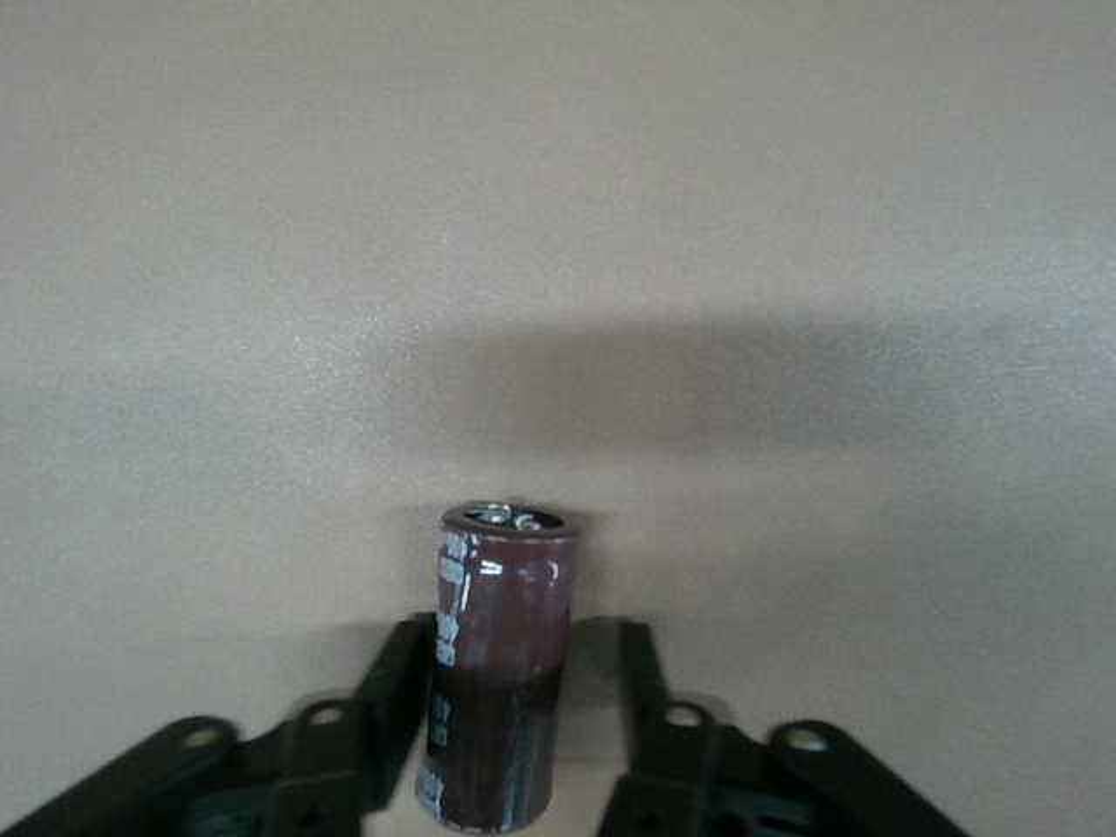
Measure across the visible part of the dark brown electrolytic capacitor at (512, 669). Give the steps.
Real size ≈ 2.6 cm
Opposite edges: (435, 663), (562, 674)
Apparent size = sqrt((562 - 435)^2 + (674 - 663)^2) = 127 px
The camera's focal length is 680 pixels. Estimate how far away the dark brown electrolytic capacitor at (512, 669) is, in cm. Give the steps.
Depth = focal length * real size / apparent size = 680 * 2.6 / 127 = 13.9 cm
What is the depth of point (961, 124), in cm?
15.1
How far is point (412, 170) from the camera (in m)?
0.15
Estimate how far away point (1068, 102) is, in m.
0.15
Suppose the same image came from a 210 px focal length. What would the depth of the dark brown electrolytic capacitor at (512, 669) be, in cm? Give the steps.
Depth = focal length * real size / apparent size = 210 * 2.6 / 127 = 4.3 cm
